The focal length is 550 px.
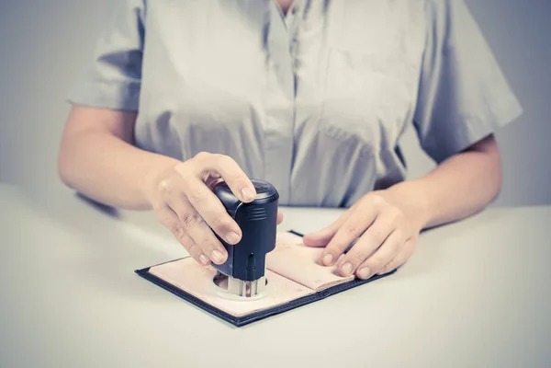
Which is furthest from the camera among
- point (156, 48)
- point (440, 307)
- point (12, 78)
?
point (12, 78)

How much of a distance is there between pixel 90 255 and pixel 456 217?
58cm

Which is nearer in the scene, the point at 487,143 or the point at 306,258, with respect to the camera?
the point at 306,258

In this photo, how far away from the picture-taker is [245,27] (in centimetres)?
92

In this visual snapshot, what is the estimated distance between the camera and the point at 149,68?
92 cm

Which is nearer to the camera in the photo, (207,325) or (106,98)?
(207,325)

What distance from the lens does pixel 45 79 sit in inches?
50.4

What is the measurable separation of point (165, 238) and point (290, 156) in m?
0.29

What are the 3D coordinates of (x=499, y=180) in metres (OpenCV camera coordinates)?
(0.41, -0.01, 0.99)

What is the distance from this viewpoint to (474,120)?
3.26 feet

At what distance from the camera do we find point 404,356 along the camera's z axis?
1.65ft

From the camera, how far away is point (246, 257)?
55 cm

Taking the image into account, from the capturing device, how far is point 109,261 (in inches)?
26.8

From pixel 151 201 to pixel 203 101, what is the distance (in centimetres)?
23

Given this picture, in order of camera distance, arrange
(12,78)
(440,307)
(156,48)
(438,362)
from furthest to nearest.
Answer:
(12,78)
(156,48)
(440,307)
(438,362)

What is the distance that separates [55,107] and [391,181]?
0.82 m

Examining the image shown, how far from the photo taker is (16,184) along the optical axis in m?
0.98

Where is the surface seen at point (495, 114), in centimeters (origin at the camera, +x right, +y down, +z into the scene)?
(40, -13, 99)

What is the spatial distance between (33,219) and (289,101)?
17.5 inches

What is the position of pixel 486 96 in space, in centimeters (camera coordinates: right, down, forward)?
(38, -16, 99)

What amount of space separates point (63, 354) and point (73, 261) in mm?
218

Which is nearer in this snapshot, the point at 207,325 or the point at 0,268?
the point at 207,325

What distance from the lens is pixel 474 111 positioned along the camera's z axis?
0.99 m
